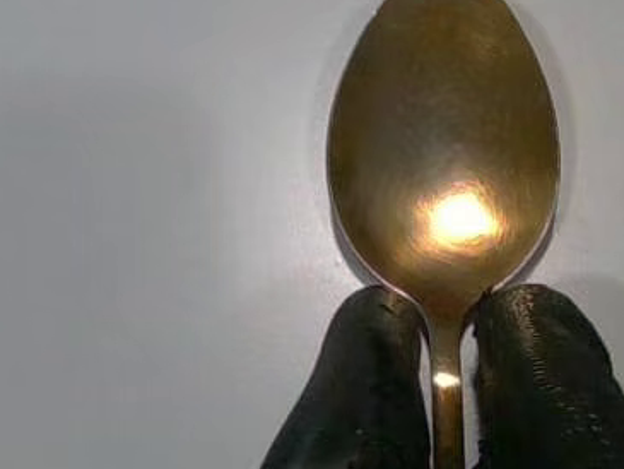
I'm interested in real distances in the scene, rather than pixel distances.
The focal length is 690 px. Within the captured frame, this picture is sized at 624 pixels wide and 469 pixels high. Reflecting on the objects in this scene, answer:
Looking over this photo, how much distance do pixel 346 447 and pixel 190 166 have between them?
0.248ft

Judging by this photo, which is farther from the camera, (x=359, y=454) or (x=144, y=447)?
(x=144, y=447)

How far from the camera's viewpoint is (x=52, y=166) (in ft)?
0.45

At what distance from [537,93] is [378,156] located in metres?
0.03

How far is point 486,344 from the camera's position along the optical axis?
0.09 m

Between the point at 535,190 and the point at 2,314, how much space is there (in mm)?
96

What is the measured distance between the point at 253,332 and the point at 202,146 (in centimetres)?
3.6

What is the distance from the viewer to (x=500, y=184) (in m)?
0.11

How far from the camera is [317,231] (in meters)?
0.12

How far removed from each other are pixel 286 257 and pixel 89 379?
40mm

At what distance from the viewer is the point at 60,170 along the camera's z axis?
0.14 metres

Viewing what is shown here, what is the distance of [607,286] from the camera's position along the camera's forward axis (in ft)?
0.36

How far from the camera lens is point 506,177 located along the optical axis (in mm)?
106

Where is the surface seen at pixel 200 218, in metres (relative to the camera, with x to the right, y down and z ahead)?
(-0.020, -0.003, 0.128)

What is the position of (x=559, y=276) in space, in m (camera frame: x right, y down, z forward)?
(0.041, 0.007, 0.112)

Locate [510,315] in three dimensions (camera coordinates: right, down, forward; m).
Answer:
(0.026, 0.011, 0.089)

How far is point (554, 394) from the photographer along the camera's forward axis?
0.228ft

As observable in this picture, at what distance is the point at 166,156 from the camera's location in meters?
0.13

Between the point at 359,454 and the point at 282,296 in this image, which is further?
the point at 282,296

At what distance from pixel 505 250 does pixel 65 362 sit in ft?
0.26
